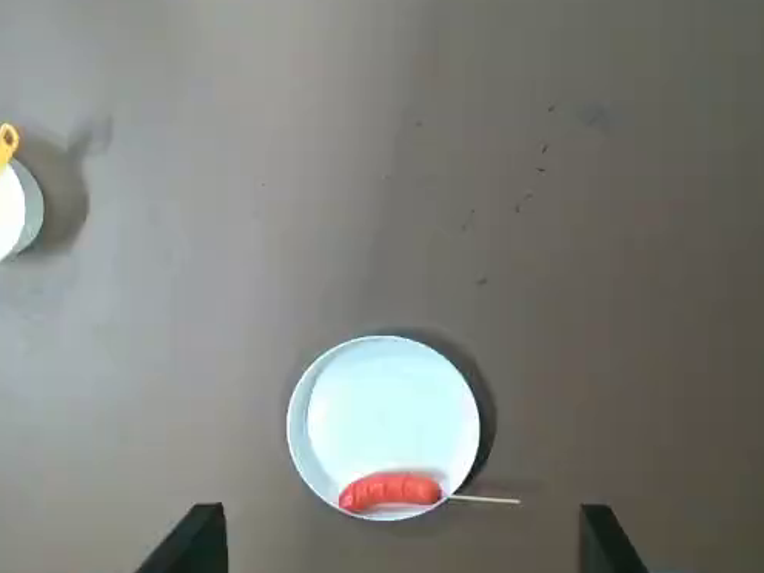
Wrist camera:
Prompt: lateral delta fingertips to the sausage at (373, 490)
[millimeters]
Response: 56 left

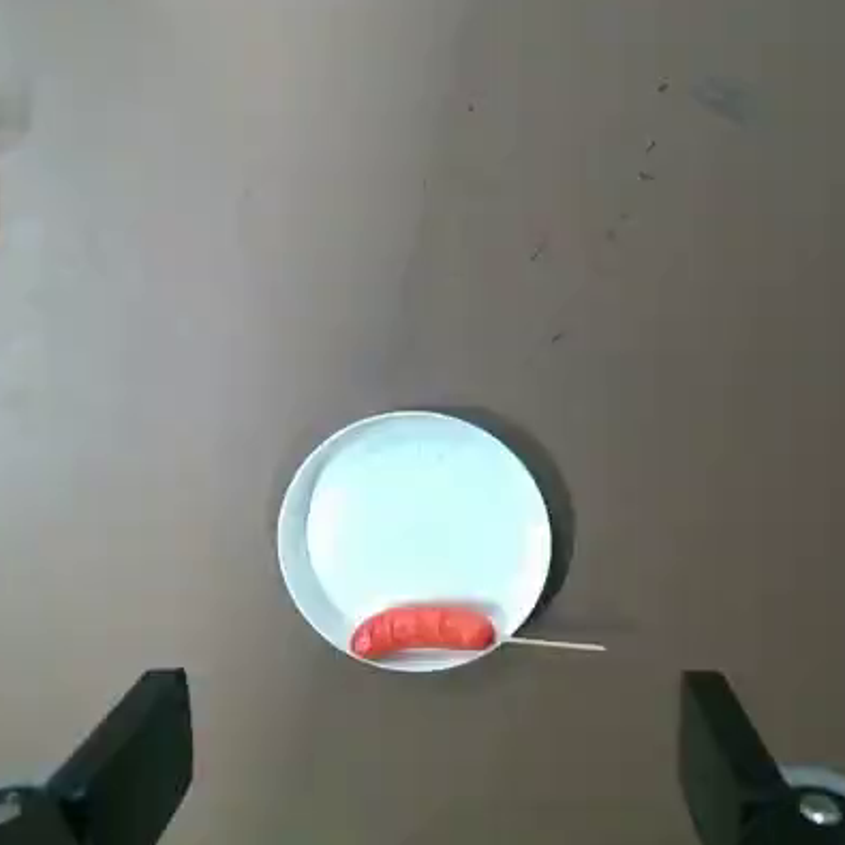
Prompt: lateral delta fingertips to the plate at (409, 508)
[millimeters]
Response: 45 left

